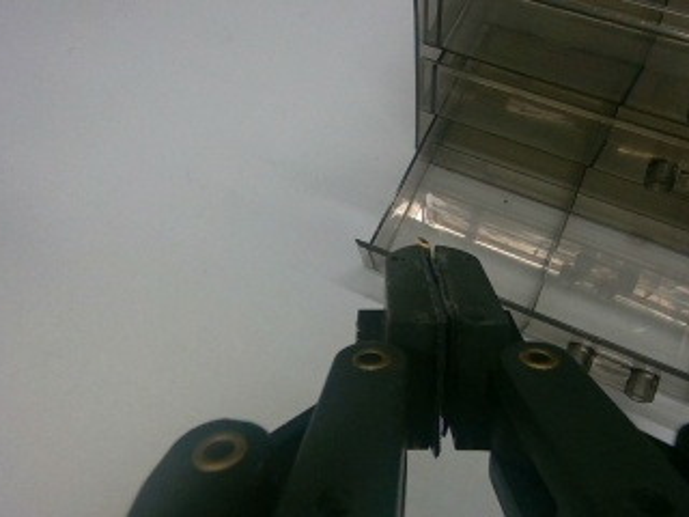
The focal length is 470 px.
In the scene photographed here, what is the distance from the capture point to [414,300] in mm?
84

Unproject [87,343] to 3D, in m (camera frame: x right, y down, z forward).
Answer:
(-0.121, 0.040, 0.232)

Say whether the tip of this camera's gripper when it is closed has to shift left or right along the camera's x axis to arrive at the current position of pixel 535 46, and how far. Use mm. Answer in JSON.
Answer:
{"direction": "right", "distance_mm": 48}

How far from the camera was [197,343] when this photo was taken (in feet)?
0.732

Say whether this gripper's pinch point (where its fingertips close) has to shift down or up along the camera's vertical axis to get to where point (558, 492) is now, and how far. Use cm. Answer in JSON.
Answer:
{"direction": "down", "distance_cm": 2.0}

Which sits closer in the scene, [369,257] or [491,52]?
[491,52]

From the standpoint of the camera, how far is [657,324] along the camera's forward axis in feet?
0.632

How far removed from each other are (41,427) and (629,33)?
27.6cm

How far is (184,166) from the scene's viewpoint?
0.267m

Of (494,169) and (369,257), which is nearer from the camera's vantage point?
(369,257)

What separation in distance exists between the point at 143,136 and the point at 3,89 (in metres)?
0.109

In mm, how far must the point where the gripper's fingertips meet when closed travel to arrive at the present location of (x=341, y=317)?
110

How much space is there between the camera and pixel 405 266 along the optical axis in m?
0.097

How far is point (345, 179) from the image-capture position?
0.248 m

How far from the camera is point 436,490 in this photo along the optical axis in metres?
0.182

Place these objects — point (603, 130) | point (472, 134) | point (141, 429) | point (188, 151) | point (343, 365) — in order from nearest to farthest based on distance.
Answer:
point (343, 365) < point (603, 130) < point (141, 429) < point (472, 134) < point (188, 151)

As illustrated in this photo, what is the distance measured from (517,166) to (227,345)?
16.1 centimetres

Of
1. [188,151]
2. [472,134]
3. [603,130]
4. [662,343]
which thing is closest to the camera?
[603,130]

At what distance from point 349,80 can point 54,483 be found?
245mm

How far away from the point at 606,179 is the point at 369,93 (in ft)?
0.450

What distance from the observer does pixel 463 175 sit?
0.235m

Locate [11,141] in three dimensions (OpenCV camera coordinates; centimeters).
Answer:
(-19.5, -6.9, 29.2)

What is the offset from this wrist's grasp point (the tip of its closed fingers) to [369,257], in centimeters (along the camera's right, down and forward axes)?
(-0.8, -0.7, 9.8)

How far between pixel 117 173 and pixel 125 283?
6.9 cm

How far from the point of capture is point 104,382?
222mm

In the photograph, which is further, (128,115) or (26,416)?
(128,115)

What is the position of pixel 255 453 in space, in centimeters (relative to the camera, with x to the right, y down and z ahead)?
(-1.1, 2.4, 5.9)
